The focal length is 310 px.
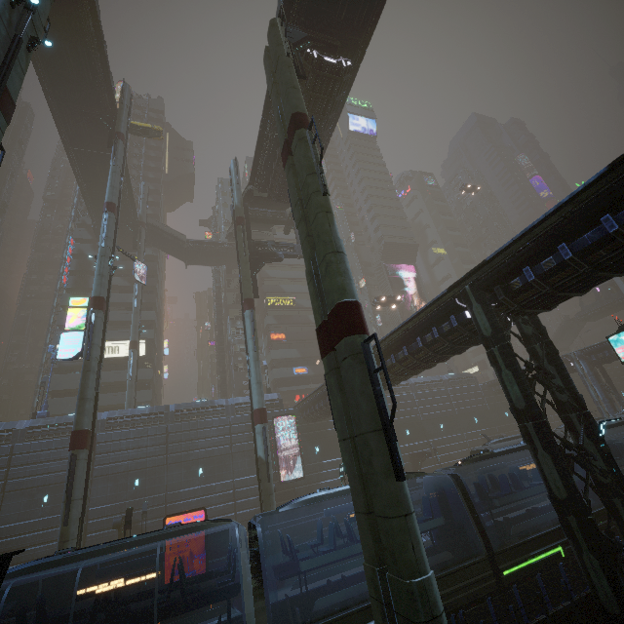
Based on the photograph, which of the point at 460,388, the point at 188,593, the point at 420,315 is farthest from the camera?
the point at 460,388

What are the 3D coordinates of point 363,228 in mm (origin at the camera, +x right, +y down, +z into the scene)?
(12294, -20022, 74938)

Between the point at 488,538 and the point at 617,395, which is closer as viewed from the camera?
the point at 488,538

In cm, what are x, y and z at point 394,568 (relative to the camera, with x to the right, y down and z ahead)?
(181, 565, 686)

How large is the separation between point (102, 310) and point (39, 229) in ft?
251

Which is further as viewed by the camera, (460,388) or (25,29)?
(460,388)

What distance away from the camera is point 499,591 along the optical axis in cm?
1112

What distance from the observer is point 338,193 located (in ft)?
259

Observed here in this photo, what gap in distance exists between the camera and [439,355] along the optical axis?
55.3ft

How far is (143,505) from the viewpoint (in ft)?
79.4

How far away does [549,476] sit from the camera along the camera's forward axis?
10.9m

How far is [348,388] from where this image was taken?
8648mm

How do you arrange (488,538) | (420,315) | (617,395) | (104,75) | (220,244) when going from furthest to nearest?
(220,244)
(617,395)
(104,75)
(420,315)
(488,538)

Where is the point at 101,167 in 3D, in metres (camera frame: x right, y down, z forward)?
(-24.69, -17.01, 36.66)

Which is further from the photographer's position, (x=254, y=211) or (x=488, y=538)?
(x=254, y=211)

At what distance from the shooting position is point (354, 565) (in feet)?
39.0

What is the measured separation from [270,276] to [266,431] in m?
36.5

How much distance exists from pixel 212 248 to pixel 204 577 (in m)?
44.4

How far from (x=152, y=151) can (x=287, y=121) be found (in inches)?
2435

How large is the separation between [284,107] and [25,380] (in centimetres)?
7387

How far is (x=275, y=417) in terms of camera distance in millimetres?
34031

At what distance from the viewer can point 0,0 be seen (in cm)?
1044

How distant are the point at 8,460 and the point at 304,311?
3918 centimetres
